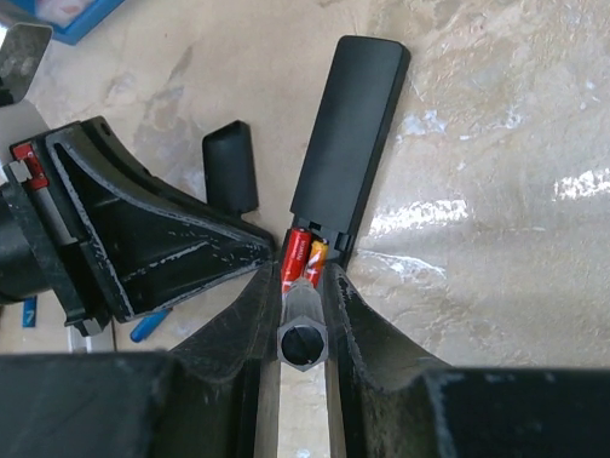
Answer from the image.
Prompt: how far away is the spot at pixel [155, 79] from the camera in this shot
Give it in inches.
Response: Estimated at 14.3 inches.

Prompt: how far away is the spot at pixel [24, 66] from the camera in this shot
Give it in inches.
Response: Estimated at 8.6 inches.

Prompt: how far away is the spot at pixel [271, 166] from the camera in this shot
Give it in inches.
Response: Estimated at 11.0 inches.

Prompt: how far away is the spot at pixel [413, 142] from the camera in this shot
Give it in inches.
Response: Estimated at 8.8 inches.

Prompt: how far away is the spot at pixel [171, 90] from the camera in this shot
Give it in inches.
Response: Estimated at 13.7 inches.

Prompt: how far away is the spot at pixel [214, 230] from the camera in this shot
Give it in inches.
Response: Estimated at 9.5 inches.

